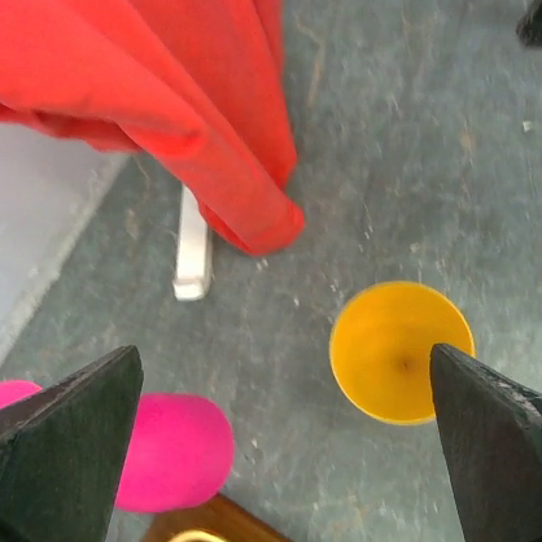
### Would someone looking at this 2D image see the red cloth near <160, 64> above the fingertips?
yes

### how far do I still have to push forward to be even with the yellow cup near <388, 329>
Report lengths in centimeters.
12.9 cm

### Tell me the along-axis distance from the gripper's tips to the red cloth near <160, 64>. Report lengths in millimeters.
176 mm

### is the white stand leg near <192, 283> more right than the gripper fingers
no

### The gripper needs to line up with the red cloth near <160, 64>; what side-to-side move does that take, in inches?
2.5 in left

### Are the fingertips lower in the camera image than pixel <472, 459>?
no

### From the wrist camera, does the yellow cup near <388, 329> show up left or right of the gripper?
right

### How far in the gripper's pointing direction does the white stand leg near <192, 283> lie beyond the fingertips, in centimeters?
23.4 cm

